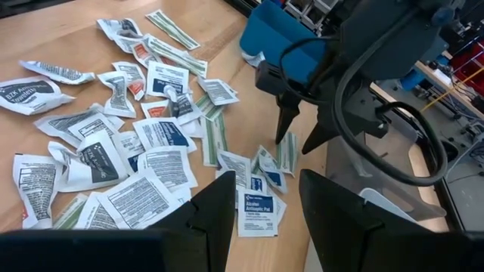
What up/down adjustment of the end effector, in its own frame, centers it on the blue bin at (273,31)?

Target offset 7.9 centimetres up.

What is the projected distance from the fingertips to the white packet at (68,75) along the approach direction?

Estimated 15.6 centimetres.

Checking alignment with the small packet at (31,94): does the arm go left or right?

My answer: left.

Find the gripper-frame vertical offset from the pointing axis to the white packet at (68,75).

You'd move 2.8 centimetres up.

